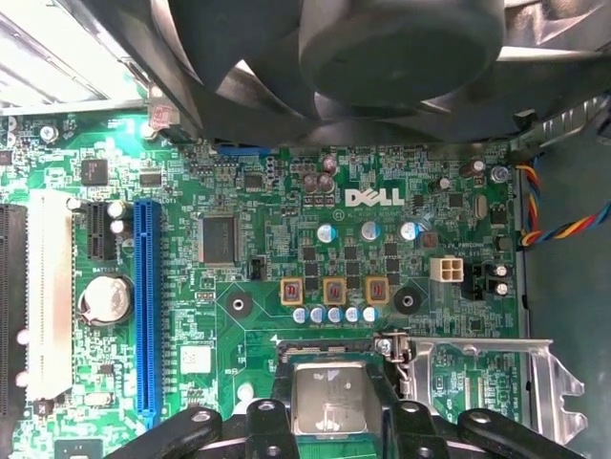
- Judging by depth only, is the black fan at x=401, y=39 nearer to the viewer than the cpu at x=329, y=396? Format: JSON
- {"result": true}
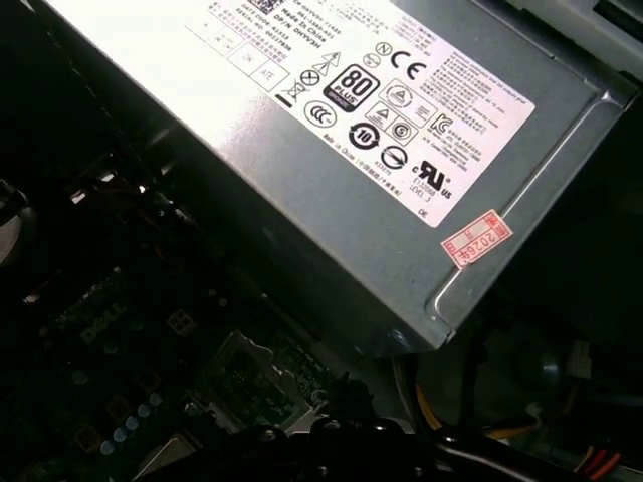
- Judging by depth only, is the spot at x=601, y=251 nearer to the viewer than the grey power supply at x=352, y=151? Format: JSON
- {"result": false}
